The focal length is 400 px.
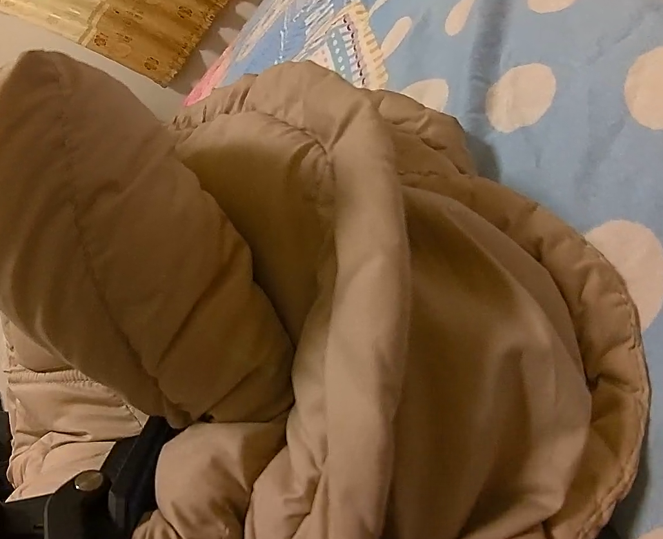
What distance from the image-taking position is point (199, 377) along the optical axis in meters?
0.081

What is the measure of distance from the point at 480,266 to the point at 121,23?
88.52 inches

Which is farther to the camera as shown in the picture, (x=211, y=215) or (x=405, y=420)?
(x=211, y=215)

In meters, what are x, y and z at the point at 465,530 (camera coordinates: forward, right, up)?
(0.058, 0.027, -0.046)

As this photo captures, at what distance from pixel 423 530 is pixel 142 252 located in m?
0.076

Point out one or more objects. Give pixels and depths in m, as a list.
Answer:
- jacket (435,341): 0.067 m

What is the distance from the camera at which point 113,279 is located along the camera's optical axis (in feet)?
0.241

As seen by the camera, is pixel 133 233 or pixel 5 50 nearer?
pixel 133 233

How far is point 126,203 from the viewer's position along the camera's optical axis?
7.3cm

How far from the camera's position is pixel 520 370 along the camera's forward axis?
0.065 m

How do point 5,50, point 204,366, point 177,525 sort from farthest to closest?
point 5,50
point 204,366
point 177,525

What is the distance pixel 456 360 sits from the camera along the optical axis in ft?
0.215

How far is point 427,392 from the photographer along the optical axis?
0.210ft

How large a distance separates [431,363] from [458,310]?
0.011 metres

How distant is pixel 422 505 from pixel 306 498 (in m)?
0.020

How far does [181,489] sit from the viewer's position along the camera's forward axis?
66 millimetres

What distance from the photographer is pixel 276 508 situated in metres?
0.059

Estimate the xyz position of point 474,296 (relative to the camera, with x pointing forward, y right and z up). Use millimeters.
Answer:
(73, 28, -5)
